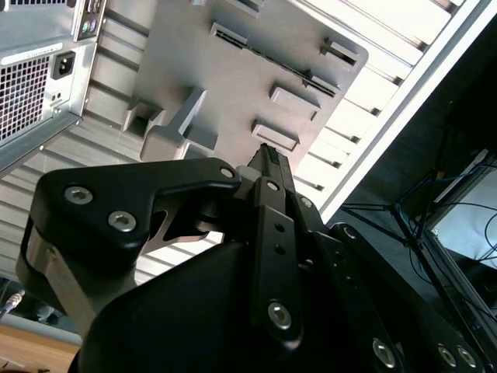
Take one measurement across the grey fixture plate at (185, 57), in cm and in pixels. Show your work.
Actual size ≈ 21.7 cm
Edge pixels: (154, 20), (324, 124)
Apparent size = √((324 − 154)² + (124 − 20)²) = 199 px
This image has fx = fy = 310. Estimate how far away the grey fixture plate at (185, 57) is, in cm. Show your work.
Depth = focal length × actual size / apparent size = 310 × 21.7 / 199 = 33.8 cm
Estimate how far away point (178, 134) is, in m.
0.242
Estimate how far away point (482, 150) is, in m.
1.033
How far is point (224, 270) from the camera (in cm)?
8.0
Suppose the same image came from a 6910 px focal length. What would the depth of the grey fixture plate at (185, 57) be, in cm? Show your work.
Depth = focal length × actual size / apparent size = 6910 × 21.7 / 199 = 753.5 cm
